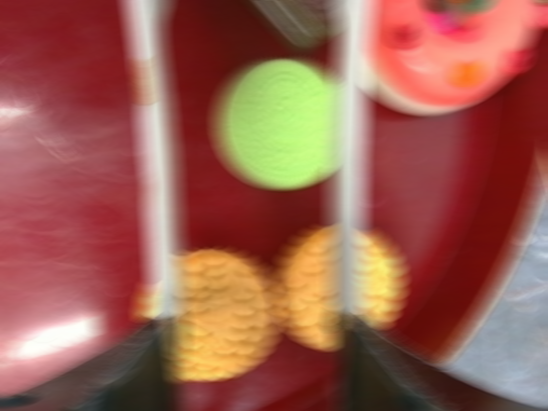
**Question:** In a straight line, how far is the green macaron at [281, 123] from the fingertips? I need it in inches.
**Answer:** 2.6

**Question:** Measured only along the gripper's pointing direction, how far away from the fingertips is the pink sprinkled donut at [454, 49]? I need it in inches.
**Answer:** 2.6

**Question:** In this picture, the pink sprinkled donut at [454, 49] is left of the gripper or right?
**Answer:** right

